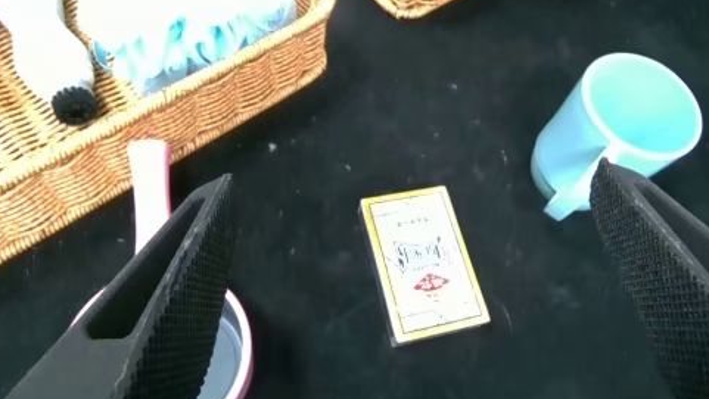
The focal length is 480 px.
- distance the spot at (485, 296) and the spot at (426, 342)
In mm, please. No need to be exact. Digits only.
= 52
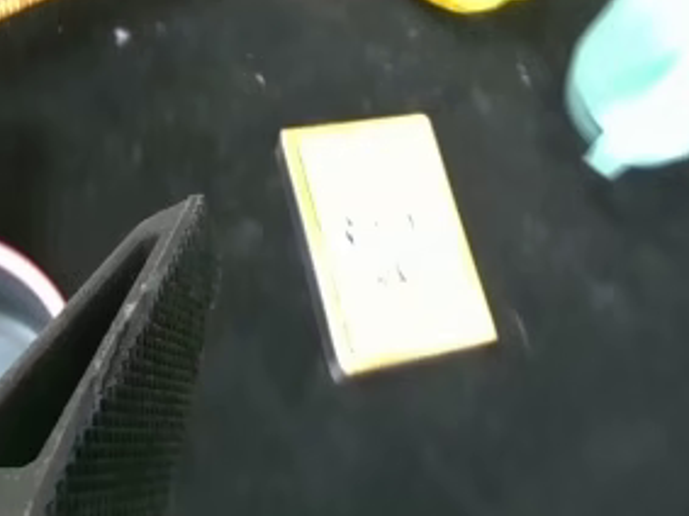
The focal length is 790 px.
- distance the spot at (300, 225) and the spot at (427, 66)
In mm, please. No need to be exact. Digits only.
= 106
